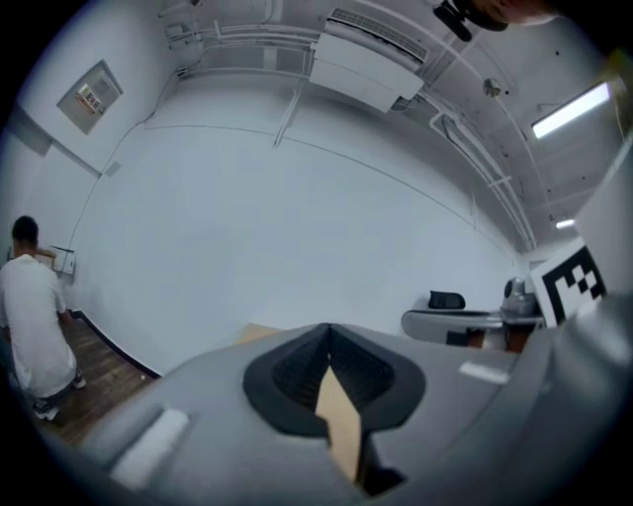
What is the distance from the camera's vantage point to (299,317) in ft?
2.694

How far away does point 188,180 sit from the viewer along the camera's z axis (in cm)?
75.1

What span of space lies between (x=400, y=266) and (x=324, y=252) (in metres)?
0.586

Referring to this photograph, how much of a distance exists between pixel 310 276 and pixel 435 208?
1392 mm

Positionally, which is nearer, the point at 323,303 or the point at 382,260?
the point at 323,303

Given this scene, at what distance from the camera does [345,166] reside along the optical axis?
1.039 meters

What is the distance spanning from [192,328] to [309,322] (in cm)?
70.2

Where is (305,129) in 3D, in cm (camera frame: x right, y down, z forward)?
(-12.5, -100.1, 101.9)

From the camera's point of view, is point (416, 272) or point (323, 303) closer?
point (323, 303)

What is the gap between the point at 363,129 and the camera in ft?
3.825

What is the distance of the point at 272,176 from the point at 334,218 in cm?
50.0

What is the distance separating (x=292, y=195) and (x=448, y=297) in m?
1.367

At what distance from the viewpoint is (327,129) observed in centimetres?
106.5

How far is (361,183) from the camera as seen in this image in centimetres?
105.0

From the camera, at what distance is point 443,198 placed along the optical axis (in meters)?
1.308

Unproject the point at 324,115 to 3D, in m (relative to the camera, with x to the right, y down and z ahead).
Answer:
(0.041, -1.261, 1.087)

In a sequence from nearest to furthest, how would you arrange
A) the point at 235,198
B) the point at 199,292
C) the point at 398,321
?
the point at 199,292 → the point at 235,198 → the point at 398,321

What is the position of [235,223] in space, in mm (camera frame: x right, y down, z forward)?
(-498, -166, 804)

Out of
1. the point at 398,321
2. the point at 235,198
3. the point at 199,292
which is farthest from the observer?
the point at 398,321

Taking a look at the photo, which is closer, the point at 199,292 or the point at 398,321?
the point at 199,292

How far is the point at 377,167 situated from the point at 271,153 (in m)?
0.848

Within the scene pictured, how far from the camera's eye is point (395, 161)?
1.192 meters

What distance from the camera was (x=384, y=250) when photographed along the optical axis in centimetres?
101.5
